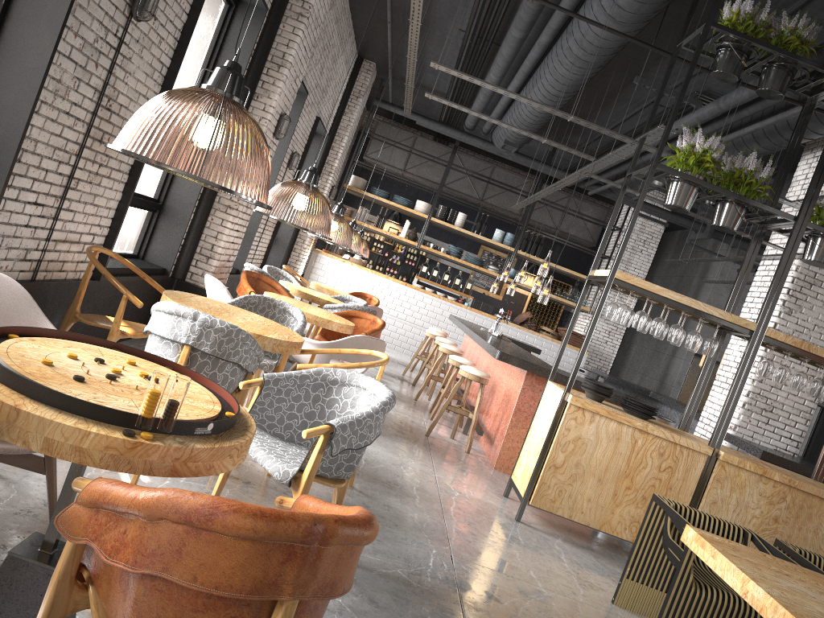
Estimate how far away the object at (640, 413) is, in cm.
562.9
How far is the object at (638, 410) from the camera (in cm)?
562.8
